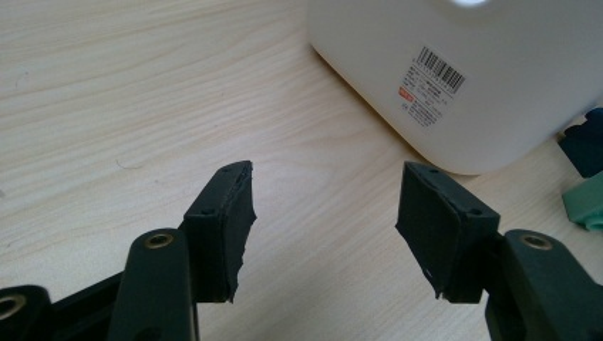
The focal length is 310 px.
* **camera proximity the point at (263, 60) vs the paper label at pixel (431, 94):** The paper label at pixel (431, 94)
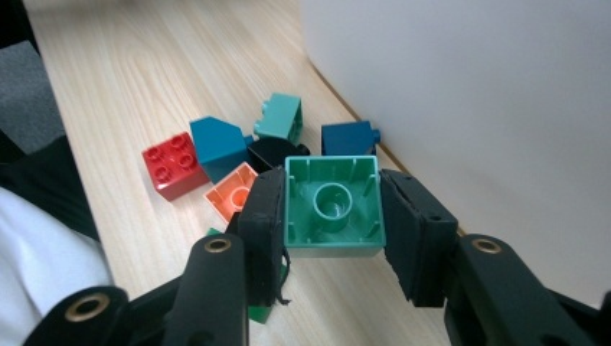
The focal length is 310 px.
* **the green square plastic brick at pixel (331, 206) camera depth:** 11 cm
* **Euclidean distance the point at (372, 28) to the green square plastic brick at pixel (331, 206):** 9 cm
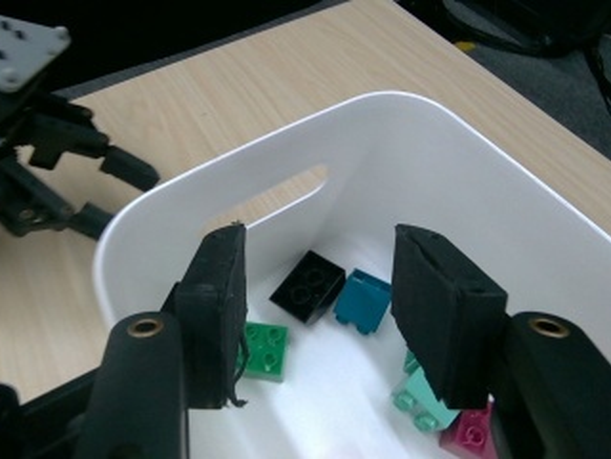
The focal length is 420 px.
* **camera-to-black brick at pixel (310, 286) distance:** 28 cm
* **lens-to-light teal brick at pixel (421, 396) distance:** 24 cm
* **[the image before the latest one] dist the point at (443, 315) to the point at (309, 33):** 19 cm
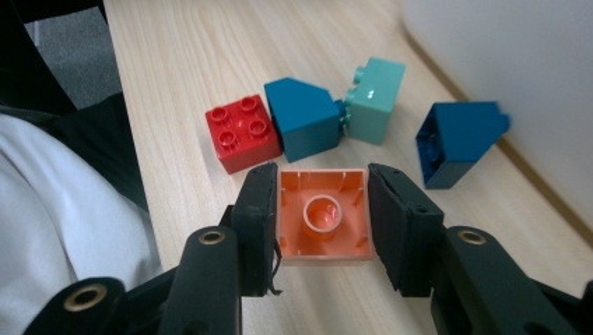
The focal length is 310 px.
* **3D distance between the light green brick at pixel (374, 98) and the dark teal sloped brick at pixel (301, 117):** 4 cm
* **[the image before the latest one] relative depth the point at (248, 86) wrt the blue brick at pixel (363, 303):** 15 cm
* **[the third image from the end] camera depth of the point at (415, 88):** 14 cm
